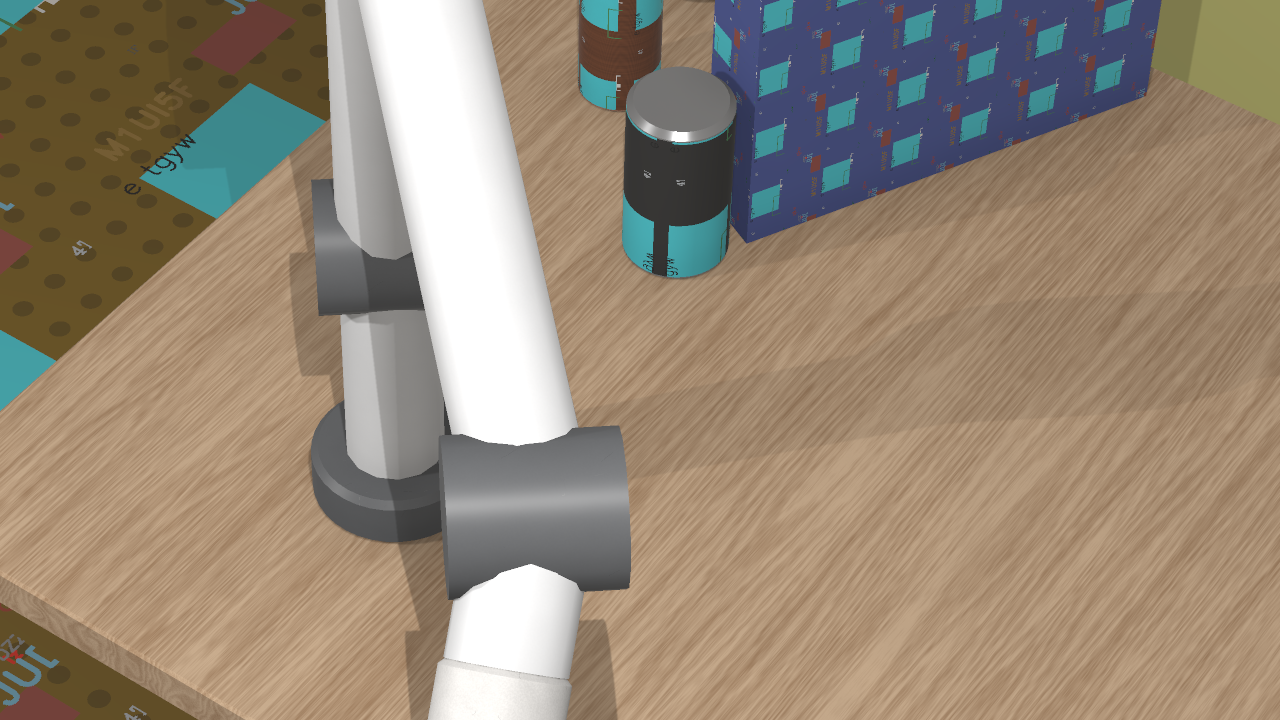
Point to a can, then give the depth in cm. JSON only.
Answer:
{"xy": [678, 171], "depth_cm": 222.8}

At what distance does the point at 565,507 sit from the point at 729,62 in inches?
26.27

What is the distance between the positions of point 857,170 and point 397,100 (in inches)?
26.47

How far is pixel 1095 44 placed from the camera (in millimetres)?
2361

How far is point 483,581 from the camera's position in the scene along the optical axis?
5.393 feet

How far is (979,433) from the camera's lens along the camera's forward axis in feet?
7.268

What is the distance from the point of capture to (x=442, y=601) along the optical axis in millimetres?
2115

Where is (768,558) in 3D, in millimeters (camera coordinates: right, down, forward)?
(74, 114, 2144)

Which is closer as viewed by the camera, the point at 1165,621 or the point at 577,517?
the point at 577,517

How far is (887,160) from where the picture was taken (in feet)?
7.660

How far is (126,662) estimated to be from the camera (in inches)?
82.57

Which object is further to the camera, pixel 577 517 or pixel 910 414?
pixel 910 414

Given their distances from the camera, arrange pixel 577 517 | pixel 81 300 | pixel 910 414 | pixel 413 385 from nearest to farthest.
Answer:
pixel 577 517
pixel 413 385
pixel 910 414
pixel 81 300

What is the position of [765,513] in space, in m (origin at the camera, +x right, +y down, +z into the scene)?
(0.073, 0.089, 2.167)

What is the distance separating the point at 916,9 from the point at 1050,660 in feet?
1.360

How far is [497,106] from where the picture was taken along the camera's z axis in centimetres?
170.4

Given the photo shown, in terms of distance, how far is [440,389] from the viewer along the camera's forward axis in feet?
6.917

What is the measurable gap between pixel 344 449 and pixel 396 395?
80mm
